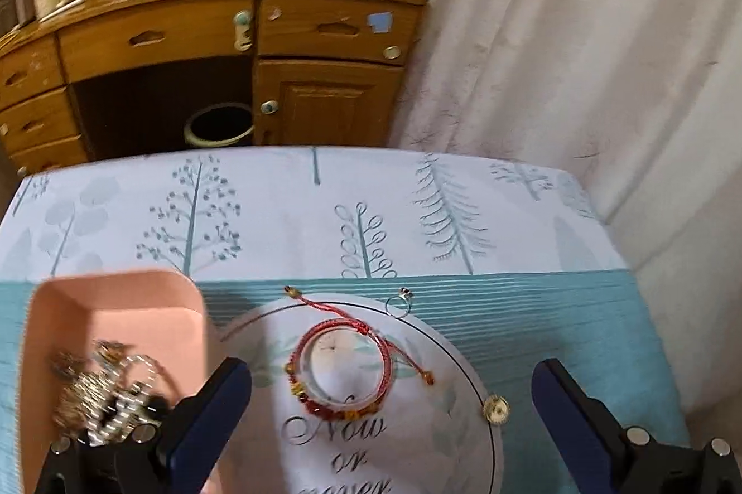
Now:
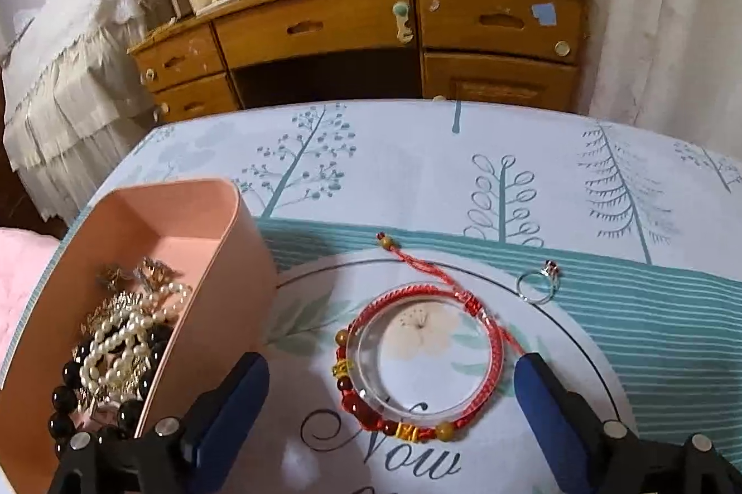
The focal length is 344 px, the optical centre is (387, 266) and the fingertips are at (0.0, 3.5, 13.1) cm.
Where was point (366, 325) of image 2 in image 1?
[301, 356]
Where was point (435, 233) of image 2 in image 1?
[322, 279]
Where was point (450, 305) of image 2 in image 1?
[347, 330]
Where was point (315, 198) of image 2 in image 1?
[222, 260]
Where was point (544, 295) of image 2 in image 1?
[404, 311]
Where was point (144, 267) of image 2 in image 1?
[98, 348]
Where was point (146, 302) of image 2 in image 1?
[115, 379]
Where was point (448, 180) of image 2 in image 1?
[321, 232]
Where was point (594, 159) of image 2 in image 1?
[425, 195]
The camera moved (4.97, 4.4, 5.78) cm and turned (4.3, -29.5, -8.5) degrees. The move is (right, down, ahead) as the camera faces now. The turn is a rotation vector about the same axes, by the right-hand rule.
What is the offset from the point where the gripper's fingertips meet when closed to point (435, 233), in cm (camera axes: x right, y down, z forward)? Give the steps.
Same point in image 1: (322, 279)
Lens distortion: small
Without the rotation = (322, 279) rotated by (-4.3, 29.5, 8.5) degrees = (500, 310)
Disparity in y = 310 - 233 = 77 px
Pixels from centre = 310 - 266 = 44 px
Depth = (focal length × move down - pixels from centre × move ahead) / disparity = (344 × 4.4 - 44 × 5.78) / 77 = (1513.6 - 254.32) / 77 = 1259.28 / 77 = 16.4 cm
Right of the camera = (x - centre x) × depth / focal length = (435 - 387) × 16.4 / 344 = 2.3 cm
Down from the camera = (y - centre y) × depth / focal length = (233 - 266) × 16.4 / 344 = -1.6 cm
From the fingertips = (right, down, depth) - fingertips = (2.3, -1.6, 16.4) - (0.0, 3.5, 13.1) = (2.3, -5.1, 3.3) cm
Would closing now pinch that exact spot? no
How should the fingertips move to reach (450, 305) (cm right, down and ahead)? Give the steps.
Same point in image 1: (347, 330)
Lens distortion: small
Without the rotation = (347, 330) rotated by (-4.3, 29.5, 8.5) degrees = (520, 370)
Disparity in x = 520 - 450 = 70 px
Pixels from centre = 520 - 387 = 133 px
Depth = (focal length × move right - pixels from centre × move ahead) / disparity = (344 × 4.97 - 133 × 5.78) / 70 = (1709.68 - 768.74) / 70 = 940.94 / 70 = 13.4 cm
Right of the camera = (x - centre x) × depth / focal length = (450 - 387) × 13.4 / 344 = 2.5 cm
Down from the camera = (y - centre y) × depth / focal length = (305 - 266) × 13.4 / 344 = 1.5 cm
From the fingertips = (right, down, depth) - fingertips = (2.5, 1.5, 13.4) - (0.0, 3.5, 13.1) = (2.5, -2.0, 0.3) cm
Would closing now pinch that exact spot? maybe
